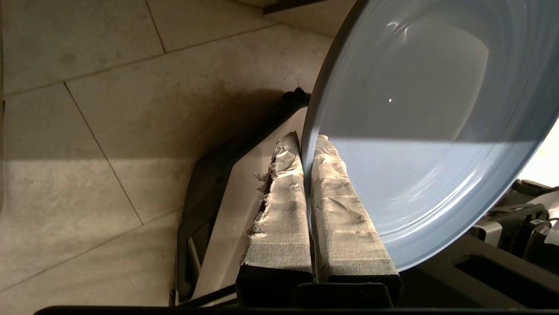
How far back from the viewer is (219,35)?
1.933 ft

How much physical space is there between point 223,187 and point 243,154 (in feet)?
0.21

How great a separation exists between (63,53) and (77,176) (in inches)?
8.73

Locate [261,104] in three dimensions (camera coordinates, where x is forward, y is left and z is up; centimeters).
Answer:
(68.5, 4.2, 13.8)

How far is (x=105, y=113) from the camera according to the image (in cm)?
53.2

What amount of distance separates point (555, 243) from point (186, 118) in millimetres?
747

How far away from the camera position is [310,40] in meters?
0.70

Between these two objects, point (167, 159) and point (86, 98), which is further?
point (167, 159)

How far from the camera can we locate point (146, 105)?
22.14 inches

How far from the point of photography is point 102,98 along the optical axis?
52.3cm

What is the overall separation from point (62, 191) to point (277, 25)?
1.845 feet

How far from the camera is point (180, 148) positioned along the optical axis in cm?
62.2

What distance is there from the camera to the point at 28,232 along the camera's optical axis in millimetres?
530

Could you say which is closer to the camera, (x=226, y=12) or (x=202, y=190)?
(x=202, y=190)

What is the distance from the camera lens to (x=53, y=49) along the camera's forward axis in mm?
468

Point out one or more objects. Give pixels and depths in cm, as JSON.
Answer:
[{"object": "tiled floor", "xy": [87, 131], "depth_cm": 52.8}]

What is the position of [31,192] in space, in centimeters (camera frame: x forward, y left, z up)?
(51.4, 45.3, -5.7)

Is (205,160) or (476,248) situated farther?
(205,160)
